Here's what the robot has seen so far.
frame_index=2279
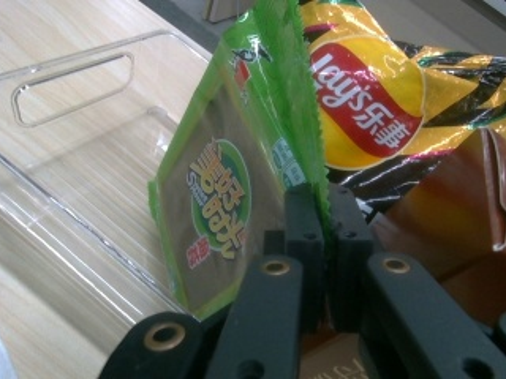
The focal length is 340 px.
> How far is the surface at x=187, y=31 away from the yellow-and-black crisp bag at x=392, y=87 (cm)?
156.5
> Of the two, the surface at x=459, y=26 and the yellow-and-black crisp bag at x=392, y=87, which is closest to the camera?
yellow-and-black crisp bag at x=392, y=87
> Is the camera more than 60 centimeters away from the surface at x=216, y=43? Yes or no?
yes
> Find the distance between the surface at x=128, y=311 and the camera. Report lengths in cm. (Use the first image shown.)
21.3
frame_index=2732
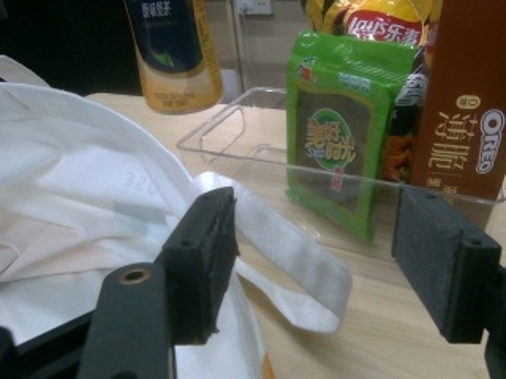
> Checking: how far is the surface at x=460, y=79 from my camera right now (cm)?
17.5
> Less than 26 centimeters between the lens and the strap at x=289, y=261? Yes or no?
yes
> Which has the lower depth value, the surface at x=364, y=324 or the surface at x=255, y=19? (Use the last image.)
surface at x=364, y=324
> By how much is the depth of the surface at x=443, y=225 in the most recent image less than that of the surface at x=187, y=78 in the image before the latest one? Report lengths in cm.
29.0
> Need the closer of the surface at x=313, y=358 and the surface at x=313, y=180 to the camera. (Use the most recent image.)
surface at x=313, y=358
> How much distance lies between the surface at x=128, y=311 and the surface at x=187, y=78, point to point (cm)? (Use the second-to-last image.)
24.1
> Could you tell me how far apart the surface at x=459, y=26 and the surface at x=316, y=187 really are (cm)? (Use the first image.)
133.0
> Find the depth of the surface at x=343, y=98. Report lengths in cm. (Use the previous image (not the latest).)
13.6
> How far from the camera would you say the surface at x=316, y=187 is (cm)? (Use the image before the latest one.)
9.1
